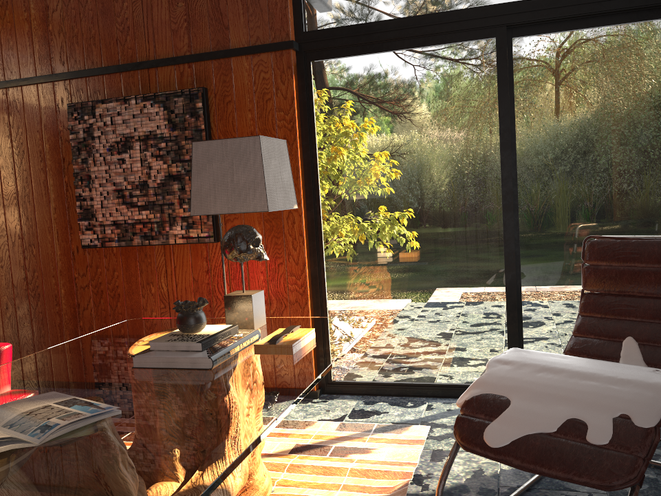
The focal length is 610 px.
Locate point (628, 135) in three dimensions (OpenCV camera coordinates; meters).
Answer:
(1.46, -0.55, 2.98)

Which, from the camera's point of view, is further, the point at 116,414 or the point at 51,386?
the point at 51,386

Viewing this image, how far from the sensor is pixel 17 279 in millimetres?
3962

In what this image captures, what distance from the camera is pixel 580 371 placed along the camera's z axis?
1892mm

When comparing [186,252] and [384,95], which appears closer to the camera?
[384,95]

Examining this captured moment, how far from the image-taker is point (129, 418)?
1469 mm

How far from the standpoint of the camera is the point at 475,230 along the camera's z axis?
3.19m

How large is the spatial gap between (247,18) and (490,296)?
1987 millimetres

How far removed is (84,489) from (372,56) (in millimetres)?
2673

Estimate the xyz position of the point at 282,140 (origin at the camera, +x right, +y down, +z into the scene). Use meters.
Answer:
(-0.19, -0.42, 2.41)

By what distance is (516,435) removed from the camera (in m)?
1.78

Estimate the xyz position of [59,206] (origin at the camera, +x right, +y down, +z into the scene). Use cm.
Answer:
(-169, -26, 381)

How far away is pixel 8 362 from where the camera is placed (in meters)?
2.31

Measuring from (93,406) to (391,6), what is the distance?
8.29ft

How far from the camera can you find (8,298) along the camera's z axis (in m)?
4.00

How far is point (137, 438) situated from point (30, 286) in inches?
118

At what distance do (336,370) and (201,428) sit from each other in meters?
2.16

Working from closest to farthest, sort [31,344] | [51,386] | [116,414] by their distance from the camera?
[116,414] < [51,386] < [31,344]

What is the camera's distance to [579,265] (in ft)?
10.2

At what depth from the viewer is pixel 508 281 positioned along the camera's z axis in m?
3.16

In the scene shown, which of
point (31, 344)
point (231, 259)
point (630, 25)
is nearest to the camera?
point (231, 259)

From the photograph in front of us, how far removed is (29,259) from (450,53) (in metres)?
2.87

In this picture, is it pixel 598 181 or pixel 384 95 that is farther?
pixel 384 95
